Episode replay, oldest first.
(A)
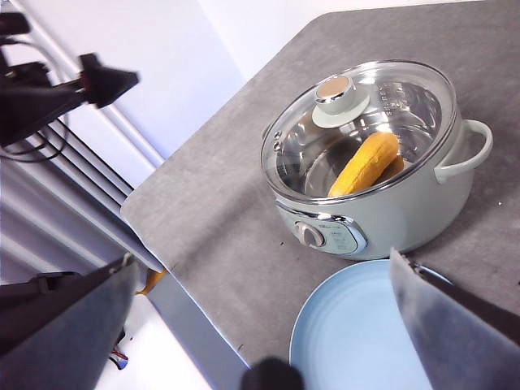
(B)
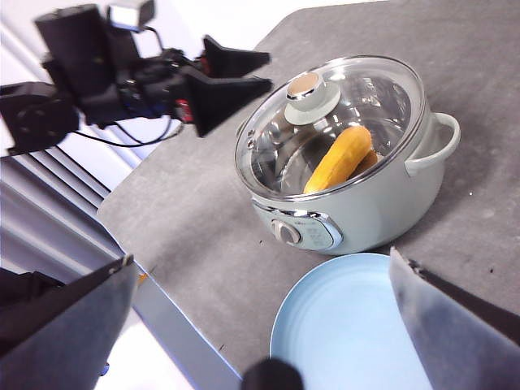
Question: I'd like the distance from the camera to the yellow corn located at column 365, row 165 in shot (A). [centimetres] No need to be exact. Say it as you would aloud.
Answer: forty-seven centimetres

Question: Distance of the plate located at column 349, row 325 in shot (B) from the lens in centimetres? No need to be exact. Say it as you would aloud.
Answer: eight centimetres

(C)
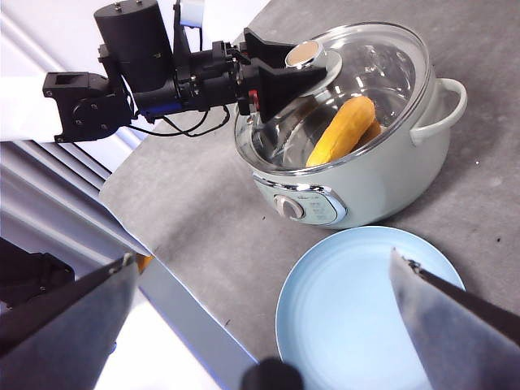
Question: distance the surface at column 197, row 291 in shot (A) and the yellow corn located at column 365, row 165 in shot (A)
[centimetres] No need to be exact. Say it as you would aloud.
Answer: thirty-three centimetres

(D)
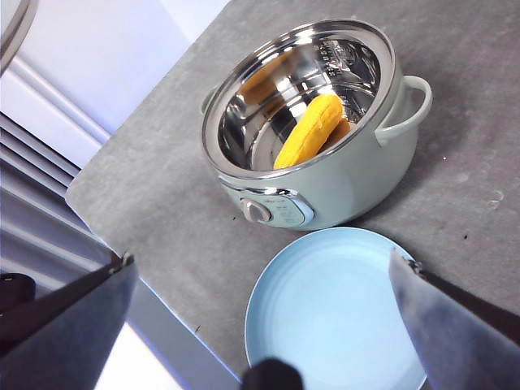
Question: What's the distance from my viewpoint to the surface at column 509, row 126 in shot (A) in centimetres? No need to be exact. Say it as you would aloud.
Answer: fifty-one centimetres

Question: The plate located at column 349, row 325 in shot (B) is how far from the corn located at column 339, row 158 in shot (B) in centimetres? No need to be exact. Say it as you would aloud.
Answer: forty centimetres

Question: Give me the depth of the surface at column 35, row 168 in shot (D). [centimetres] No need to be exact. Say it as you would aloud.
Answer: one hundred forty-five centimetres

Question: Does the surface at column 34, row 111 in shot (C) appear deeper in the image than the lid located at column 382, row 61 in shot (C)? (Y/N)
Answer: N

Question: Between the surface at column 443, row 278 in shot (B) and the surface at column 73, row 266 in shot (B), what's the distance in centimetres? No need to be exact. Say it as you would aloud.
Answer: one hundred sixty centimetres

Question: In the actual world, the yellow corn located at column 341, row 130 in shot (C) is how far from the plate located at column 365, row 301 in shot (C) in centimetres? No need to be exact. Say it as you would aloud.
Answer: twenty-one centimetres

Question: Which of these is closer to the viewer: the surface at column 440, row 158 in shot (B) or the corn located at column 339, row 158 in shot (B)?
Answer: the surface at column 440, row 158 in shot (B)

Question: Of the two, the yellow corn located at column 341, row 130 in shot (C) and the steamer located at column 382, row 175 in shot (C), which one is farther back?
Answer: the yellow corn

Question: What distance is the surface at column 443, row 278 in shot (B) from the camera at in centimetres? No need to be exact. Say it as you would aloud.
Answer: forty centimetres

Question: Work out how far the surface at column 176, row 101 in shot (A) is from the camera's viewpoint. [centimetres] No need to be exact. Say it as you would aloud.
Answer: one hundred fifty-nine centimetres

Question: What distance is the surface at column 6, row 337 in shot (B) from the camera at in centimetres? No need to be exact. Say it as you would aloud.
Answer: seven centimetres

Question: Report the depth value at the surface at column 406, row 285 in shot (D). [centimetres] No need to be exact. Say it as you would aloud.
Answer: twelve centimetres

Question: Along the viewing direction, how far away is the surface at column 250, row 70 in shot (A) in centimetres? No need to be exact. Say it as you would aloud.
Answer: one hundred sixty centimetres

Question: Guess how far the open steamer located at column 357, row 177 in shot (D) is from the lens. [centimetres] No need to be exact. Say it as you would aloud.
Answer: thirty-seven centimetres

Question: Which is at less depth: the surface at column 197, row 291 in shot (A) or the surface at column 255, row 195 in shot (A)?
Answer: the surface at column 197, row 291 in shot (A)

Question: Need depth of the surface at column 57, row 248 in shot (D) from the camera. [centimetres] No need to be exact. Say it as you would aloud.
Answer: one hundred fifty-eight centimetres

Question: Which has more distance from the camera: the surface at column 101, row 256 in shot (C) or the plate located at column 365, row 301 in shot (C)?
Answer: the surface at column 101, row 256 in shot (C)

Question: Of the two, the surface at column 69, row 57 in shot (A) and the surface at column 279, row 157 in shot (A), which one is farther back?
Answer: the surface at column 69, row 57 in shot (A)

